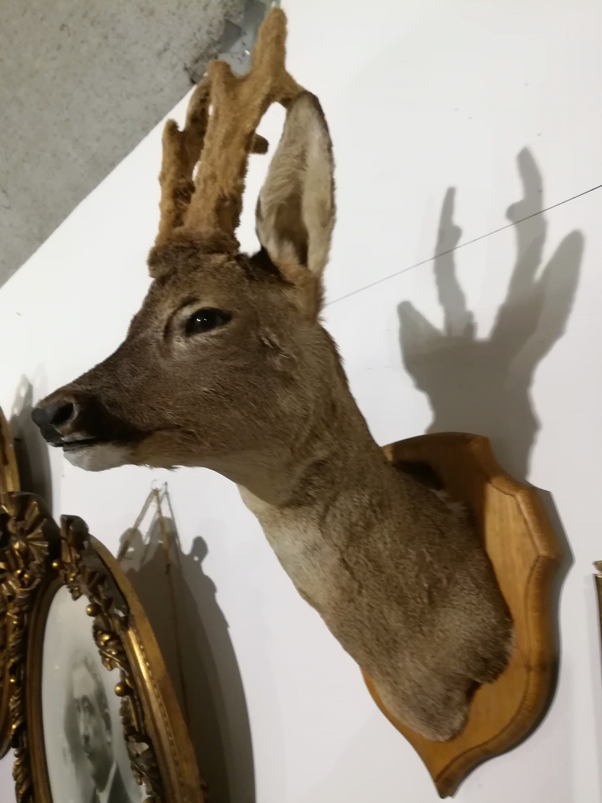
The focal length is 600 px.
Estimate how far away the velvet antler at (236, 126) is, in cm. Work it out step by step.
Opposite edges: (273, 7), (168, 239)
Physical size ≈ 19.4 cm
Size in the image = √((273 - 168)² + (239 - 7)²) = 255 px
Depth = focal length · physical size / size in the image = 600 · 19.4 / 255 = 45.6 cm
